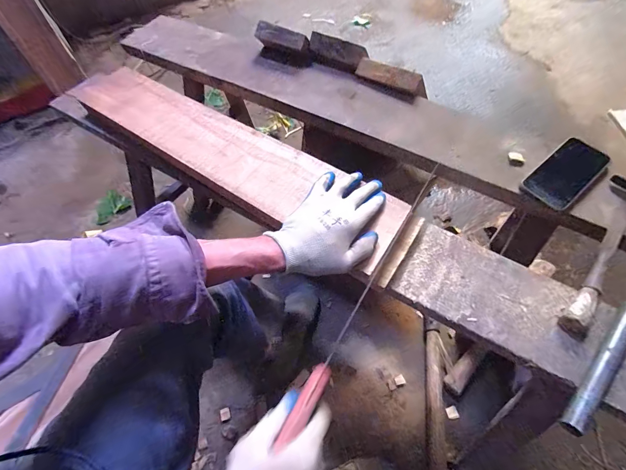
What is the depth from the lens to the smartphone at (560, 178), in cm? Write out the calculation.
Edges: (592, 146), (540, 201)
Real size across the line of sight ≈ 12.8 cm
Size in pixels = √((592 − 540)² + (201 − 146)²) = 76 px
Focal length ≈ 310 px
Depth = focal length × real size / size in pixels = 310 × 12.8 / 76 = 52.2 cm
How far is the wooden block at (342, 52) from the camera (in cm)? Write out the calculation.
Edges: (309, 38), (368, 57)
Real size across the line of sight ≈ 13.2 cm
Size in pixels = √((368 − 309)² + (57 − 38)²) = 62 px
Depth = focal length × real size / size in pixels = 310 × 13.2 / 62 = 66.0 cm
